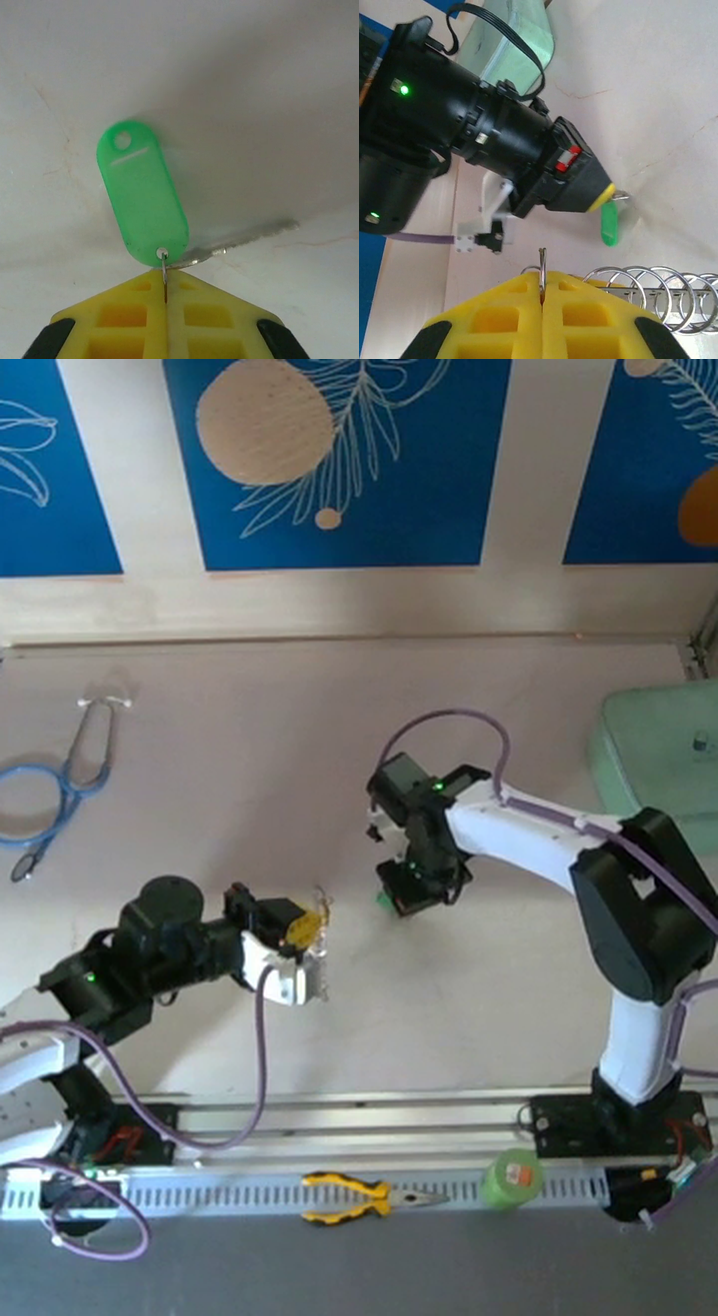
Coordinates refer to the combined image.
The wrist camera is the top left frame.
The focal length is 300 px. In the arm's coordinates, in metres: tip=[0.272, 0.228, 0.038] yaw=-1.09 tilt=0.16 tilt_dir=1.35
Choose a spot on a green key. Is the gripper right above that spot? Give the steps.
Green key: at (140, 196)
Where the gripper would land: (173, 245)
Offset right in the picture ≈ -0.010 m
Offset up in the picture ≈ 0.027 m
Picture right, in the arm's axes = (cos(yaw), sin(yaw)) = (cos(-1.09), sin(-1.09)) = (0.462, -0.887)
Picture up, in the arm's axes = (-sin(yaw), cos(yaw)) = (0.887, 0.462)
Move = offset right × picture right + offset up × picture up = -0.010 × (0.462, -0.887) + 0.027 × (0.887, 0.462) = (0.019, 0.021) m
New position = tip + move = (0.272, 0.228) + (0.019, 0.021) = (0.291, 0.249) m
Distance to move = √(0.019² + 0.021²) = 0.028 m
Lined up (within 0.02 m)? 0.028 ≥ 0.02, so no
